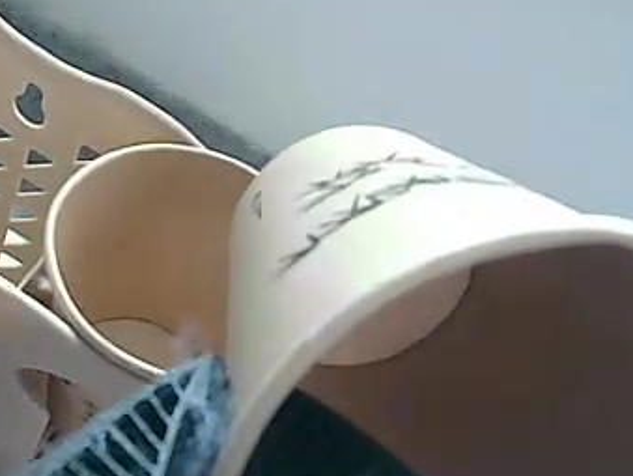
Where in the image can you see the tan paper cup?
(447, 316)

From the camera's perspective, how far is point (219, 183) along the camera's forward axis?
24.9cm

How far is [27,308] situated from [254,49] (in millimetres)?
260

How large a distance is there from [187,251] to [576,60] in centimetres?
21.0

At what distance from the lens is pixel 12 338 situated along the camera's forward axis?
211 mm

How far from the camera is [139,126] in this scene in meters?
0.248

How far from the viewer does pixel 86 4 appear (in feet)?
1.448

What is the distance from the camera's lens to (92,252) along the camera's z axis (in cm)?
25.4

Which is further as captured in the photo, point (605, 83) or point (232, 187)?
point (605, 83)

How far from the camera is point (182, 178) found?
0.246 m

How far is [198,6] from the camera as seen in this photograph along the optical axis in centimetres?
42.1

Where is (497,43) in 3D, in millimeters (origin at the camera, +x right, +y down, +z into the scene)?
(82, -89, 386)

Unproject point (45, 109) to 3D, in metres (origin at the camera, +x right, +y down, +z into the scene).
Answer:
(-0.083, -0.040, 0.256)

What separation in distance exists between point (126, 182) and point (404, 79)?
210mm

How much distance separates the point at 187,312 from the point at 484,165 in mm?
204

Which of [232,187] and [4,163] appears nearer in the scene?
[232,187]

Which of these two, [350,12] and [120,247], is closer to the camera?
[120,247]

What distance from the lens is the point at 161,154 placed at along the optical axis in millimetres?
237
